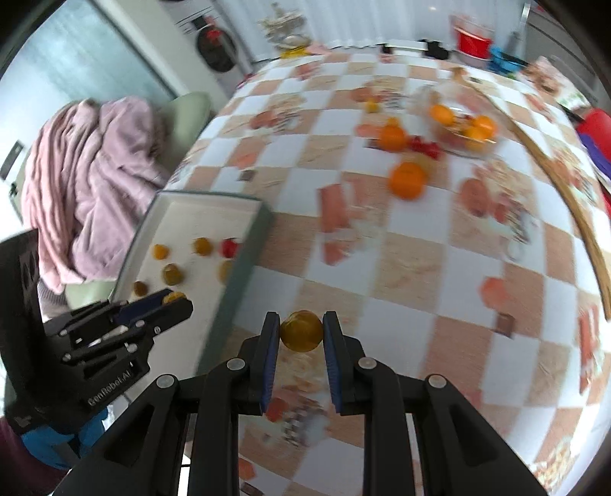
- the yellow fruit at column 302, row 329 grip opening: 0.9 in.
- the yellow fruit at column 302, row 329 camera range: 4.4 in.
